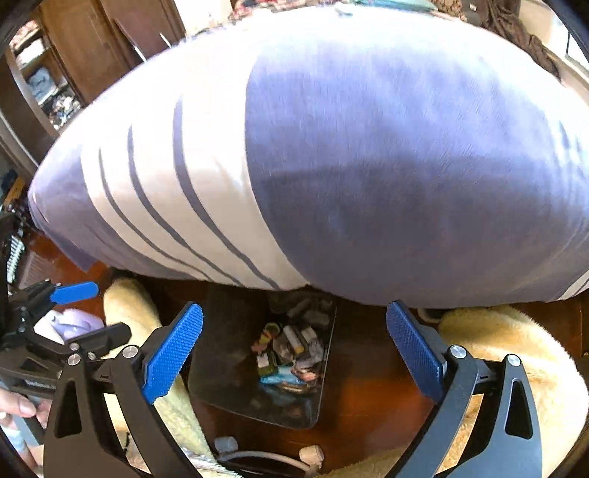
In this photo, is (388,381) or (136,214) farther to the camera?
(388,381)

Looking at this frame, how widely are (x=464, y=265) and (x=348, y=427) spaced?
1.443 feet

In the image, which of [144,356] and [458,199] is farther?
[458,199]

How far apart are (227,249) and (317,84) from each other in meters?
0.147

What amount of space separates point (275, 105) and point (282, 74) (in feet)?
0.070

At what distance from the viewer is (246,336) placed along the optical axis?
47.9 centimetres

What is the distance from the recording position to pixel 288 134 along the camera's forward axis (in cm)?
10.6

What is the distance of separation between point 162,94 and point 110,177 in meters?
0.087

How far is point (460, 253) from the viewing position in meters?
0.129

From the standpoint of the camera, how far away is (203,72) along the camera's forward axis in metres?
0.119

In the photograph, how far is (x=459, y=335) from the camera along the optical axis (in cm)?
25.9

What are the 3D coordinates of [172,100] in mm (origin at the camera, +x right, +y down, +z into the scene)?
(-82, -93, 119)

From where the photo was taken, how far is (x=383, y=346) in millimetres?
438

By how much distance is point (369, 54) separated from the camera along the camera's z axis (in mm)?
94

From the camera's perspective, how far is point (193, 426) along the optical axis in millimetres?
264

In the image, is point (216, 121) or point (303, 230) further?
point (303, 230)

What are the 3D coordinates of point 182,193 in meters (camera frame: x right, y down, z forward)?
(-0.075, -0.030, 0.140)
